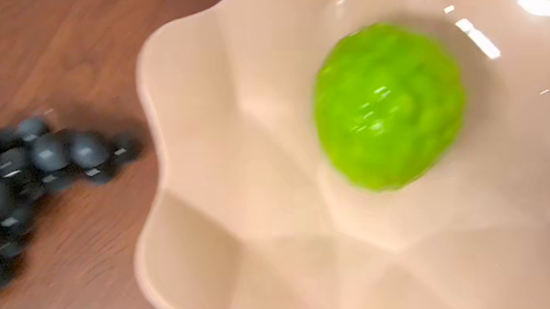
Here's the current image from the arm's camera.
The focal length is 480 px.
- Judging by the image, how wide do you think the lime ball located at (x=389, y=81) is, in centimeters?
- 7.0 centimeters
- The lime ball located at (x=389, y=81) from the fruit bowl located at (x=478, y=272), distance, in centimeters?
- It comes to 11.0 centimeters.
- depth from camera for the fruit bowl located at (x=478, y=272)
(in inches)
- I'd estimate 10.0 inches.
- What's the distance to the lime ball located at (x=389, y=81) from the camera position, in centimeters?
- About 21.0 centimeters from the camera.
